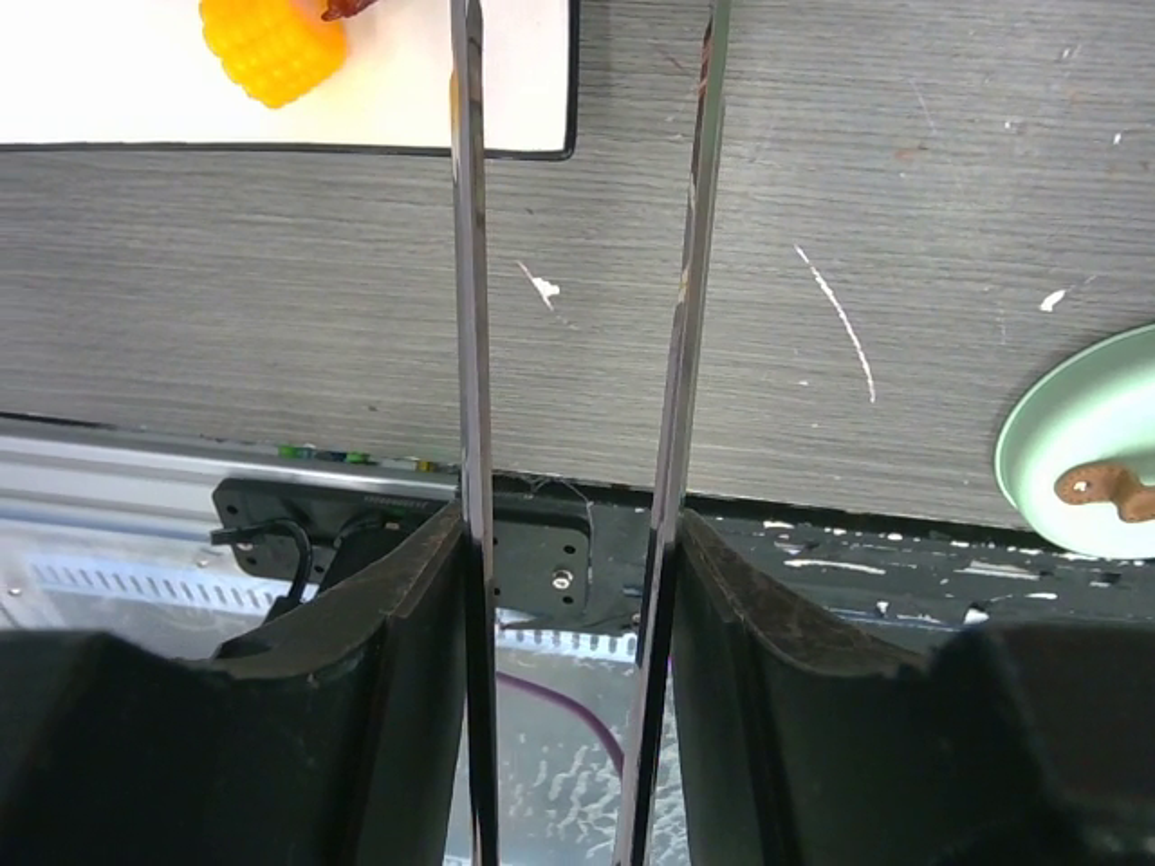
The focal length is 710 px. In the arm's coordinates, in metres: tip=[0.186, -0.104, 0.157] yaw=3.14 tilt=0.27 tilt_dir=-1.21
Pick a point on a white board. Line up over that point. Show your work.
White board: at (114, 71)
Spot straight below the gripper: (610, 251)
Gap right in the picture ~ -0.164 m
Gap up in the picture ~ 0.061 m
Picture right, in the arm's axes = (cos(yaw), sin(yaw)) = (cos(3.14), sin(3.14)) = (-1.000, 0.002)
Picture up, in the arm's axes = (-sin(yaw), cos(yaw)) = (-0.002, -1.000)
Move = gap right * picture right + gap up * picture up = -0.164 * (-1.000, 0.002) + 0.061 * (-0.002, -1.000) = (0.164, -0.061) m
Goal = tip + move = (0.186, -0.104) + (0.164, -0.061) = (0.350, -0.165) m
Length of the move = sqrt(0.164**2 + (-0.061)**2) = 0.175 m
Lined up to begin with (within 0.02 m)? 0.175 >= 0.02, so no
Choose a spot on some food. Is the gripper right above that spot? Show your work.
Food: at (278, 46)
Spot straight below the gripper: (610, 251)
Gap right in the picture ~ -0.094 m
Gap up in the picture ~ 0.073 m
Picture right, in the arm's axes = (cos(yaw), sin(yaw)) = (cos(3.14), sin(3.14)) = (-1.000, 0.002)
Picture up, in the arm's axes = (-sin(yaw), cos(yaw)) = (-0.002, -1.000)
Move = gap right * picture right + gap up * picture up = -0.094 * (-1.000, 0.002) + 0.073 * (-0.002, -1.000) = (0.094, -0.073) m
Goal = tip + move = (0.186, -0.104) + (0.094, -0.073) = (0.280, -0.177) m
Length of the move = sqrt(0.094**2 + (-0.073)**2) = 0.119 m
Lined up (within 0.02 m)? 0.119 >= 0.02, so no
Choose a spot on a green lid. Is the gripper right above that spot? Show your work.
Green lid: at (1089, 414)
Spot straight below the gripper: (610, 251)
Gap right in the picture ~ 0.182 m
Gap up in the picture ~ -0.044 m
Picture right, in the arm's axes = (cos(yaw), sin(yaw)) = (cos(3.14), sin(3.14)) = (-1.000, 0.002)
Picture up, in the arm's axes = (-sin(yaw), cos(yaw)) = (-0.002, -1.000)
Move = gap right * picture right + gap up * picture up = 0.182 * (-1.000, 0.002) + (-0.044) * (-0.002, -1.000) = (-0.182, 0.044) m
Goal = tip + move = (0.186, -0.104) + (-0.182, 0.044) = (0.004, -0.060) m
Length of the move = sqrt((-0.182)**2 + 0.044**2) = 0.187 m
Lined up (within 0.02 m)? 0.187 >= 0.02, so no
